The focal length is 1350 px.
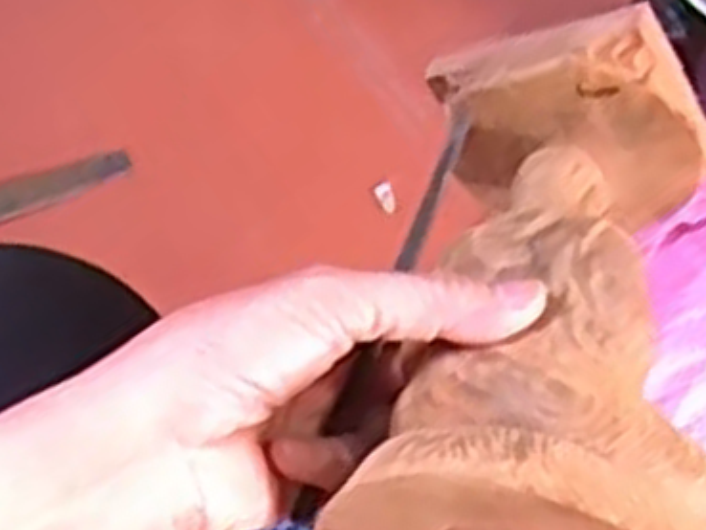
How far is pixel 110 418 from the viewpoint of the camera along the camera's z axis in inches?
14.22

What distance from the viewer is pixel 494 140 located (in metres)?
0.457

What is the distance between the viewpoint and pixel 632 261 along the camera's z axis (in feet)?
1.325

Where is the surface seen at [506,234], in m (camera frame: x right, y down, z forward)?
(0.044, -0.009, 0.423)

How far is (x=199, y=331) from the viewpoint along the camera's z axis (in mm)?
372

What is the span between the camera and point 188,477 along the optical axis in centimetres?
36.9

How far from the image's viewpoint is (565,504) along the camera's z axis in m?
0.345

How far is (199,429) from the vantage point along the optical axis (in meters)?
0.370

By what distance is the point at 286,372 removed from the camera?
37.7 centimetres

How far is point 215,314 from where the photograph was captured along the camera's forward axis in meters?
0.374
